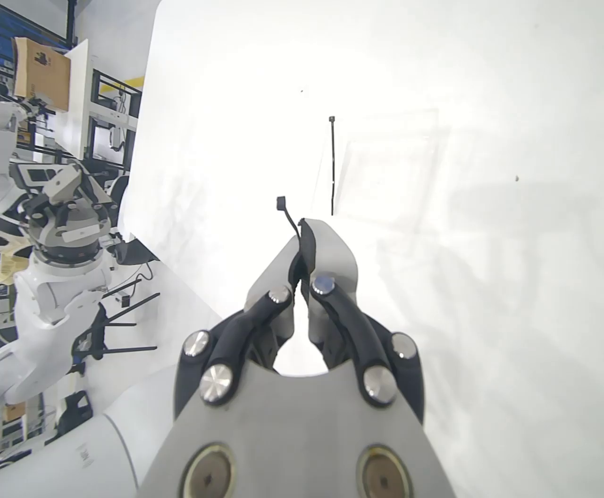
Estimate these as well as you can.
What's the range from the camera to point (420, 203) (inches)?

7.9 in

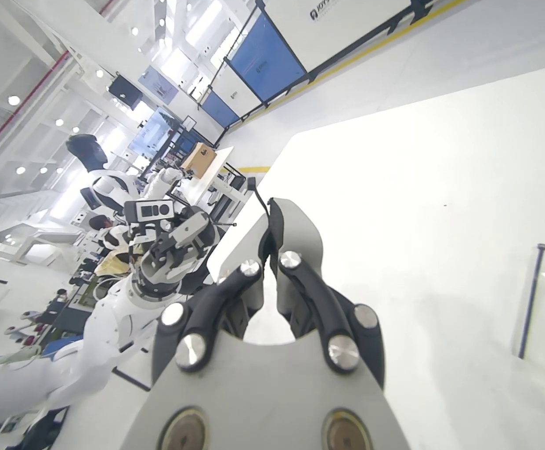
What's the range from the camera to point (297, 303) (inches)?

3.3 in

